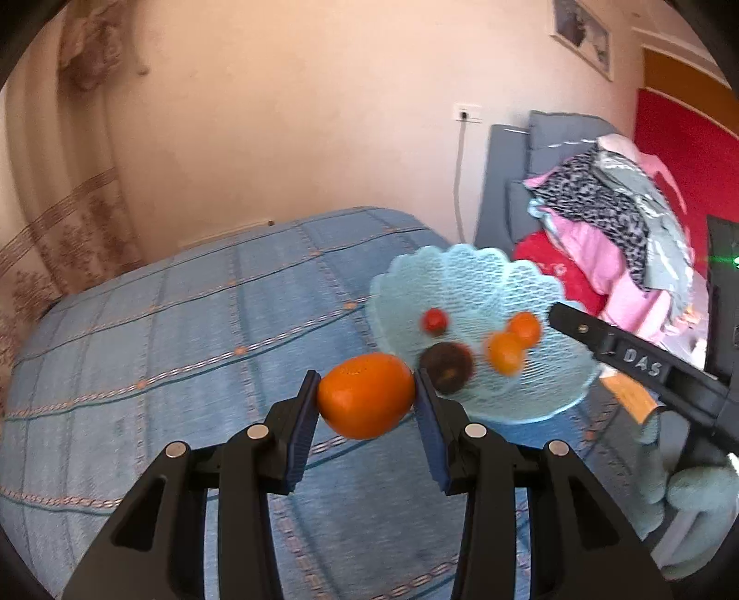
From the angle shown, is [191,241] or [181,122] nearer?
[181,122]

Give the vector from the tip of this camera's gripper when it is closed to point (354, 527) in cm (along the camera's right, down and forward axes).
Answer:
(-0.8, 11.8, 2.1)

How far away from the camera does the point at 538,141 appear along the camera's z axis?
1055mm

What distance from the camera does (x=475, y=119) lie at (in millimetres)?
1115

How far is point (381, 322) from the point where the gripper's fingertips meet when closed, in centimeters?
9.8

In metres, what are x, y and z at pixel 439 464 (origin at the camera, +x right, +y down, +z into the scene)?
(0.020, 0.045, 0.069)

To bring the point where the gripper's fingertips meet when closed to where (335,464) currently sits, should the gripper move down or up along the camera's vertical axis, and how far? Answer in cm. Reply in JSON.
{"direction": "down", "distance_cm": 8.5}

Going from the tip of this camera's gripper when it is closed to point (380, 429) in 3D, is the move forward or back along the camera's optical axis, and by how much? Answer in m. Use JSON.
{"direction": "back", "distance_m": 0.030}

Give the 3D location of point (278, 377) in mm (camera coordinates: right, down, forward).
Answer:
(-81, 67, 247)

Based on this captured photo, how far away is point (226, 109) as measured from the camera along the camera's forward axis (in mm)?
736

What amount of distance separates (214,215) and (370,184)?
2.189 feet

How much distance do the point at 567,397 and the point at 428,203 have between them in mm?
1308

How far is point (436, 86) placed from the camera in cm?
95.2

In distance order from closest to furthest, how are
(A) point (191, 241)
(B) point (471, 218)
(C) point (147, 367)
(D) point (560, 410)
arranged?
(D) point (560, 410)
(C) point (147, 367)
(A) point (191, 241)
(B) point (471, 218)

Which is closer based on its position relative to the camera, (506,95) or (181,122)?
(181,122)

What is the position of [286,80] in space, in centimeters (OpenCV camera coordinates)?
(-28.8, -80.8, 75.2)

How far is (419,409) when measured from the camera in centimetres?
10.1

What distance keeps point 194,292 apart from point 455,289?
13.39 inches

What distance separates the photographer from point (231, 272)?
37.8cm

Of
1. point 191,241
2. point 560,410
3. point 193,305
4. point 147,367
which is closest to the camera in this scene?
point 560,410

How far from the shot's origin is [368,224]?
46.5 cm

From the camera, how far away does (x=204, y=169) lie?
0.84 meters

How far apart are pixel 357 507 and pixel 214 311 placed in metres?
0.27

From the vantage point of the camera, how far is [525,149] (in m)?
1.17

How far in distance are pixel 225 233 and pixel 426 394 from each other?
1148mm

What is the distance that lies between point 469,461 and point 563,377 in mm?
200
